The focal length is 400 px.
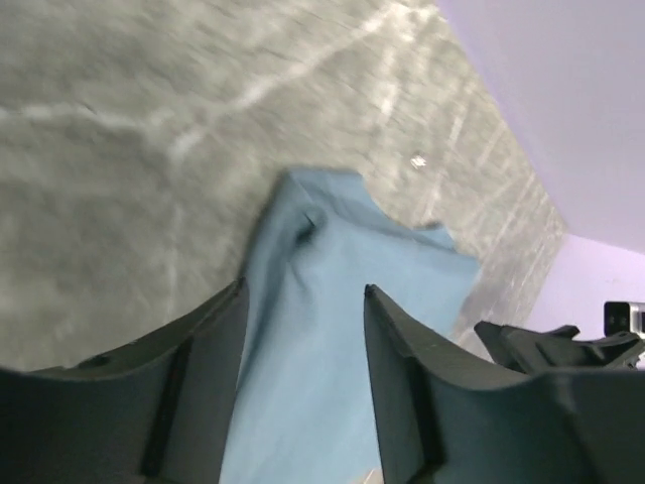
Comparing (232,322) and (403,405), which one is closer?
(403,405)

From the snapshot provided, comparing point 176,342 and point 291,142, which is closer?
point 176,342

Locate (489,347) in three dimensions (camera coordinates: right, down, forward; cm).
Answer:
(19.0, 11.6, 44.4)

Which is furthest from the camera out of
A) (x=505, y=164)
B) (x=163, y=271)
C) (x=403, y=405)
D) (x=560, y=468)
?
(x=505, y=164)

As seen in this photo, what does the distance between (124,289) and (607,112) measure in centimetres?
35.9

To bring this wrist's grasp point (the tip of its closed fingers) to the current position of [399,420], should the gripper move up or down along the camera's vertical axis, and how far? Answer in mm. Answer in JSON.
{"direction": "down", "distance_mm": 18}

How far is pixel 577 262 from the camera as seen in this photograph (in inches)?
30.07

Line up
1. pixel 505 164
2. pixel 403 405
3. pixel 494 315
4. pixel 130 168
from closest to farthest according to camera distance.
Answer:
1. pixel 403 405
2. pixel 130 168
3. pixel 505 164
4. pixel 494 315

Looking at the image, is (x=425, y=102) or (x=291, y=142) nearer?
(x=291, y=142)

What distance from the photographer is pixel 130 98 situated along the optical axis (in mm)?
152

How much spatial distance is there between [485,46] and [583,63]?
65 mm

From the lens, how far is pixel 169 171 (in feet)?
0.567

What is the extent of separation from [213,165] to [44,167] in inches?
2.66

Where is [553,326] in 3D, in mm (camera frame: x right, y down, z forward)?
(453, 159, 761)

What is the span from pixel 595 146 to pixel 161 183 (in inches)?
15.28

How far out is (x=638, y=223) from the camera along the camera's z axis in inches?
21.24

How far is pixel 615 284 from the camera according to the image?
72.0 centimetres

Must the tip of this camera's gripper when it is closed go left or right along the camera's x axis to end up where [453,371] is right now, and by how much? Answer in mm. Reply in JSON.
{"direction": "right", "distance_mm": 30}

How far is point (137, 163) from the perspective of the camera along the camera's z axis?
16.2cm

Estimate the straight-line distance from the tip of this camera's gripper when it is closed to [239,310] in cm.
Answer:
2.9

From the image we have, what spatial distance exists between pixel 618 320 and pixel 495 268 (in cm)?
14.6

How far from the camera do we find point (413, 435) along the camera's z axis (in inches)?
2.64

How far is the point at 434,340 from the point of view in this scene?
0.300 ft

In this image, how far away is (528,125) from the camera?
0.383 m

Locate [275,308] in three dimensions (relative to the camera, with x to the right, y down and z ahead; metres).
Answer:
(-0.026, 0.036, 0.222)

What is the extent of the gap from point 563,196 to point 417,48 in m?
0.415

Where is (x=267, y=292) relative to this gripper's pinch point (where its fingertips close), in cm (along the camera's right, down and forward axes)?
(-2.4, 0.9, 7.2)
